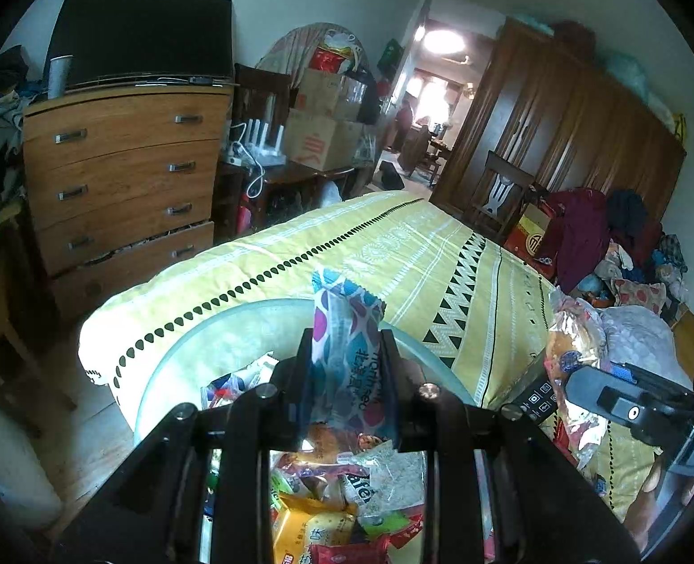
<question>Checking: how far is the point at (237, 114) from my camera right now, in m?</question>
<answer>1.130</answer>
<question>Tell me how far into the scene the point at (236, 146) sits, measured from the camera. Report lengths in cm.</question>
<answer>104.4</answer>
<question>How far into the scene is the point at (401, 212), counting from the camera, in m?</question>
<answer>1.010</answer>
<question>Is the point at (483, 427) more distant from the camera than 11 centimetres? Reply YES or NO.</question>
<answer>NO</answer>
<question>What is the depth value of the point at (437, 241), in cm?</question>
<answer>91.9</answer>
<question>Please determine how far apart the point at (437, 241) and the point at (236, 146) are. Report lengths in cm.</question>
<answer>93.8</answer>
